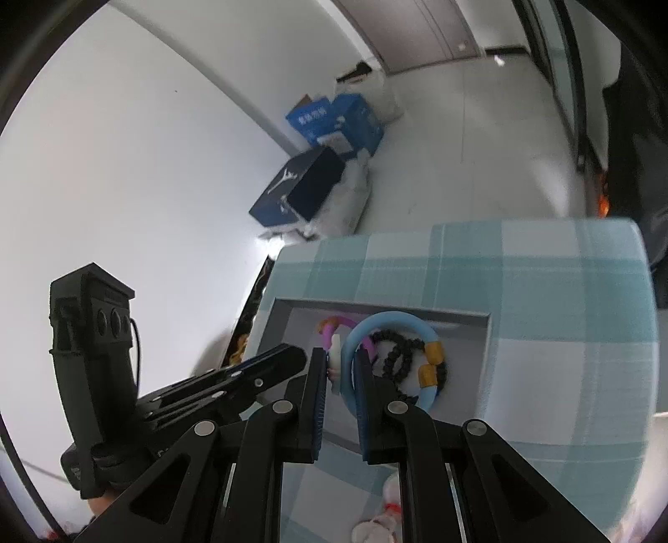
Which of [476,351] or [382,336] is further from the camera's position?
[382,336]

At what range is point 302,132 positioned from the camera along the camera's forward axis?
1.08 meters

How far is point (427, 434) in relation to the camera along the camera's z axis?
0.06 m

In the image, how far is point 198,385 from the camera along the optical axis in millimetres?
152

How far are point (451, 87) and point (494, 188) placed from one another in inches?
37.32

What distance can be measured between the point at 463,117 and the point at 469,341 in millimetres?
1207

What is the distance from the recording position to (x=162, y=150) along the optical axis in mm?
655

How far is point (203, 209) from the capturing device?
0.84 m

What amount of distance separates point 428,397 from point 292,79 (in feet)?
4.98

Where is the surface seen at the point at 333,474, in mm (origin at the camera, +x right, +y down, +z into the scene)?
(-6, 166, 189)

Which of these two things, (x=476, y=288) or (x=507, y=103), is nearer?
(x=476, y=288)

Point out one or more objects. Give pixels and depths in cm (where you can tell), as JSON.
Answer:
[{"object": "pink bracelet", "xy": [338, 323]}, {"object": "light-blue ring bracelet", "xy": [393, 320]}, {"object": "tray", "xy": [376, 306]}, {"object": "black beads", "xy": [399, 355], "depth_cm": 19.6}]

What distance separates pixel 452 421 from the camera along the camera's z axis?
0.519 ft

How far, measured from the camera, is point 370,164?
1080 millimetres

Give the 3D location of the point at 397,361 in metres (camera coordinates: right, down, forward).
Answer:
(0.046, 0.058, 0.199)

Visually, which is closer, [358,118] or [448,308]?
[448,308]

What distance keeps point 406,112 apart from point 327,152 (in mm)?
671

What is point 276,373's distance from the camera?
0.15 m
